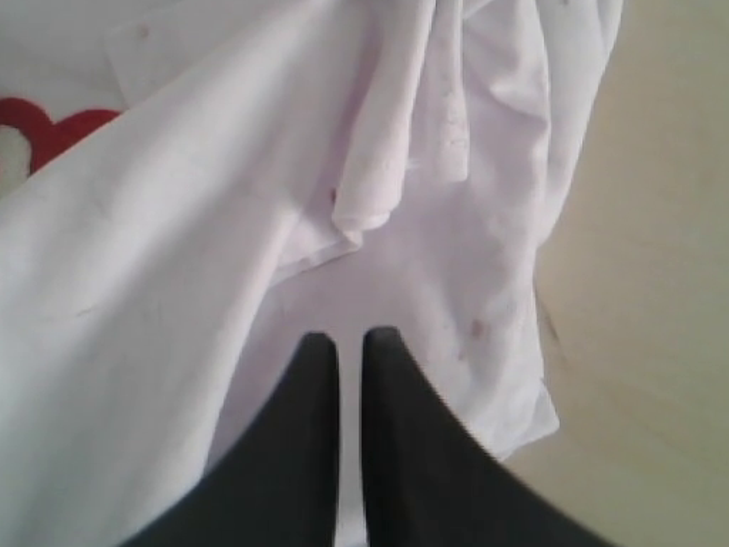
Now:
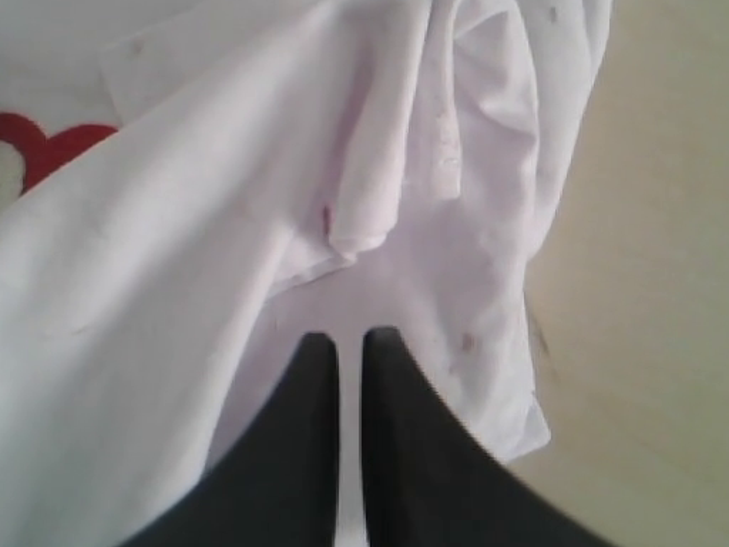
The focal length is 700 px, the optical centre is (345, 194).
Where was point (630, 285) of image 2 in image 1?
[640, 272]
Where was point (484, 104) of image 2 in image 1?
[495, 87]
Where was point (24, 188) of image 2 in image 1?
[30, 173]
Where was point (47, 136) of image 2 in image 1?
[54, 121]
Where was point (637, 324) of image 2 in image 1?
[647, 311]
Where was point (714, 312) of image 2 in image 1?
[726, 300]
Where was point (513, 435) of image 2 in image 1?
[521, 422]
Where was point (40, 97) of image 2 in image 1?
[46, 82]
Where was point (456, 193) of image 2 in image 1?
[463, 175]
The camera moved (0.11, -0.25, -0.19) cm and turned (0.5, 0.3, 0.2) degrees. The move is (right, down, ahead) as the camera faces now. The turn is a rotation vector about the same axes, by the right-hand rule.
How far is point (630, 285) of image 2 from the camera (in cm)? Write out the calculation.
Same point in image 1: (640, 272)
Lens distortion: small
Without the rotation = (640, 272) rotated by (-0.5, -0.3, -0.2) degrees = (636, 277)
Disparity in y = 277 − 285 = -8 px, too small to triangulate
Estimated depth ≈ 20.9 cm
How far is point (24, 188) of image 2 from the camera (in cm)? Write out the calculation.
Same point in image 1: (30, 173)
Lens distortion: small
Without the rotation = (30, 173) rotated by (-0.5, -0.3, -0.2) degrees = (26, 180)
Disparity in y = 180 − 188 = -8 px, too small to triangulate
Estimated depth ≈ 25.7 cm
